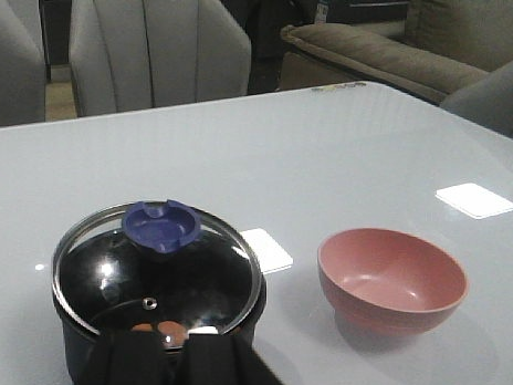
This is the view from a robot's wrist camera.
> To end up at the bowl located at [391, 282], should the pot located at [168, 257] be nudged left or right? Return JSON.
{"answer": "right"}
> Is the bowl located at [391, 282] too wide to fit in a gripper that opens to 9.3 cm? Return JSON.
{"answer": true}
